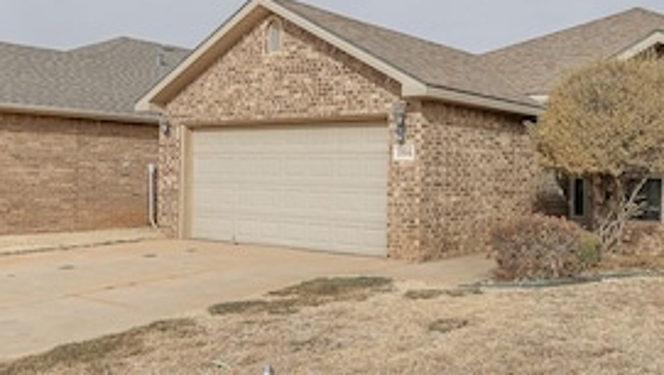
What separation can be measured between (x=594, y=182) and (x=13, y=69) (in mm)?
15076

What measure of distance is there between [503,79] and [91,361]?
12272 millimetres

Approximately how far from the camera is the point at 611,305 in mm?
8473

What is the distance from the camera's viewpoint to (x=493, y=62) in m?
19.3

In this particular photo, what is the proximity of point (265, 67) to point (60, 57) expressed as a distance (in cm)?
974

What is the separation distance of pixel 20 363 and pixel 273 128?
971cm

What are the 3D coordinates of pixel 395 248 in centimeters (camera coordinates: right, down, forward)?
(121, 111, 1348)

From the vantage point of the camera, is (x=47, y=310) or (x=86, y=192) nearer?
(x=47, y=310)

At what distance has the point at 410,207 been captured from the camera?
13267 mm

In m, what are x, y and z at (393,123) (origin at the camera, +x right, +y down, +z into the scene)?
(1.16, -1.18, 13.38)

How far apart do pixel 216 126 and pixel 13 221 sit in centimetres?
556

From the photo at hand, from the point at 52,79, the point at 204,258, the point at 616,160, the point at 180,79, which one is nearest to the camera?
the point at 616,160

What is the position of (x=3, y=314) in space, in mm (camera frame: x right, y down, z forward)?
(-3693, 1440, 9234)

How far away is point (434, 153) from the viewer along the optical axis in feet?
43.6

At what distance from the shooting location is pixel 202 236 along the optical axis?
57.7 feet

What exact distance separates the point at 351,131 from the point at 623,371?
373 inches

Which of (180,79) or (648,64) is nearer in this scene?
(648,64)

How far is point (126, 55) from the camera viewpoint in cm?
2504

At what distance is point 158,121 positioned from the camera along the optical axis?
65.9ft

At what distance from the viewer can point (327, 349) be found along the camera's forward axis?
273 inches

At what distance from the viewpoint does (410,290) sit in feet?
33.3

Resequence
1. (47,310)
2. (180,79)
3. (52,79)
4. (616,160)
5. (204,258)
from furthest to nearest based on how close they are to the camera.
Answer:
1. (52,79)
2. (180,79)
3. (204,258)
4. (616,160)
5. (47,310)

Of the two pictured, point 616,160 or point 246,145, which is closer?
point 616,160
